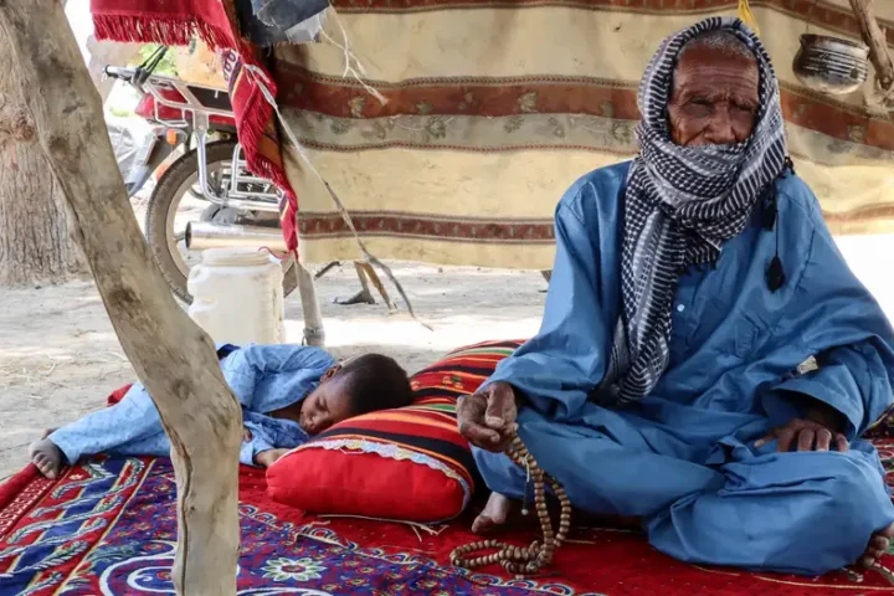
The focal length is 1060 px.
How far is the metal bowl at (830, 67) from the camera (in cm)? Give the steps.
Edges: (792, 63), (869, 63)
Actual size ≈ 27.3 cm
Size in pixels = 869 - 792 = 77 px
Depth = focal length · actual size / size in pixels = 1060 · 27.3 / 77 = 375.8 cm
